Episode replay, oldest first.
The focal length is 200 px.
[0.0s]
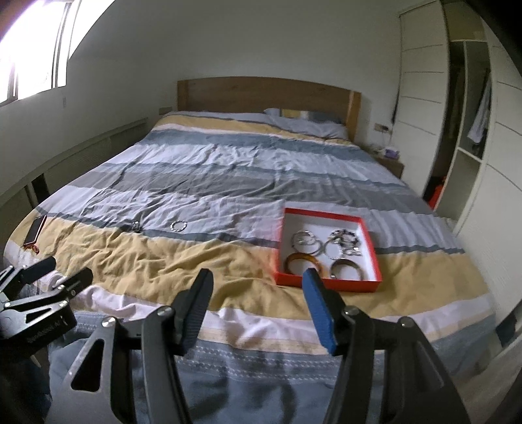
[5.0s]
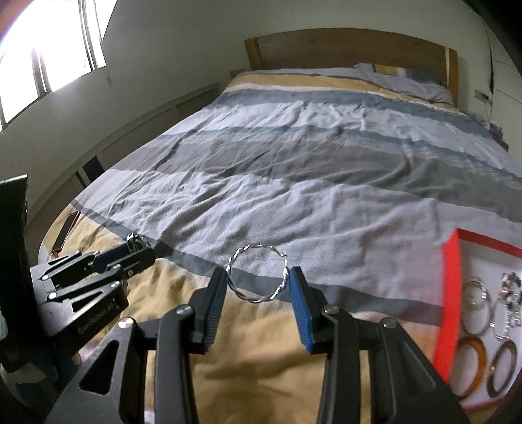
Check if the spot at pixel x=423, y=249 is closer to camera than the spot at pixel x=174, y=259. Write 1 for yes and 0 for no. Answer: 1
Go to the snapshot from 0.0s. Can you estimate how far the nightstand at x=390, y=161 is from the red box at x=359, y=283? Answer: 1.79m
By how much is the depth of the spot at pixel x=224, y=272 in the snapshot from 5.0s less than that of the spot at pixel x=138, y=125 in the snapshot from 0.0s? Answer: 1.63m
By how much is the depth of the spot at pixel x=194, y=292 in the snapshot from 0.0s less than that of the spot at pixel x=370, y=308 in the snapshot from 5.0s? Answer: 0.06m
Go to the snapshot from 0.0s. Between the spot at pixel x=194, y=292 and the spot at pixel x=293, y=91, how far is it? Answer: 1.99m
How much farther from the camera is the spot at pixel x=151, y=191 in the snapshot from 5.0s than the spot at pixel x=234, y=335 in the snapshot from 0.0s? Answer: 0.15m
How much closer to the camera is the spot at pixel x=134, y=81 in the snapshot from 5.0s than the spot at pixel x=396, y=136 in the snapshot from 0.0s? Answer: 0.68m
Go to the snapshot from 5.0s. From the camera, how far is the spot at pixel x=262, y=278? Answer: 0.21m
